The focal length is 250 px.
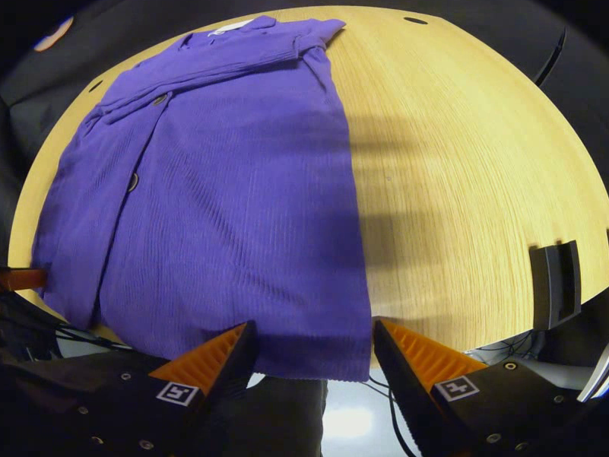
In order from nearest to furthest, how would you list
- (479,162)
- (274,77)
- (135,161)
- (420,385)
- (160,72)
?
(420,385) < (479,162) < (135,161) < (274,77) < (160,72)

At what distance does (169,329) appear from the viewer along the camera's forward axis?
0.13m

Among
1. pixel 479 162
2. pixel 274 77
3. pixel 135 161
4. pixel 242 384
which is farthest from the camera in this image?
pixel 274 77

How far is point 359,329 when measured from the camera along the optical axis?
0.421 feet

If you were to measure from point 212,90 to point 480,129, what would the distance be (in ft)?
0.88

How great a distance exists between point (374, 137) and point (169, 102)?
0.728 ft

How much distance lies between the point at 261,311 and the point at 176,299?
0.190 ft

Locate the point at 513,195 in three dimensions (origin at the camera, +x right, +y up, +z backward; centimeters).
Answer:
(16.8, 3.1, -14.2)

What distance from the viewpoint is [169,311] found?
0.14 metres

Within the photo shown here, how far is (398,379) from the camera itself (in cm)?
9.1

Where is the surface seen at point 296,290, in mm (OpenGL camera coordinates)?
(-4, -41, -136)

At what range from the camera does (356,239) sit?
0.14 m

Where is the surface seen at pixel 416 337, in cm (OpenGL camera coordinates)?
(6.0, -6.6, -10.9)

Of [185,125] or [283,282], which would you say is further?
[185,125]

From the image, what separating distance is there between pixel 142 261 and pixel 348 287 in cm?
14.3

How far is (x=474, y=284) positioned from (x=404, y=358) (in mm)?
77

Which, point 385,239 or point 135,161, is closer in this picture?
point 385,239

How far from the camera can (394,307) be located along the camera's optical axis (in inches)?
5.17

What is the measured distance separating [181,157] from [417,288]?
0.665 feet

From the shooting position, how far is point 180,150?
175 millimetres

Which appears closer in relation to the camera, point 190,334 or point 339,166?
point 190,334

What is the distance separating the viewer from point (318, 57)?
0.677 ft

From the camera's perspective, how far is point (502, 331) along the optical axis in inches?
4.45
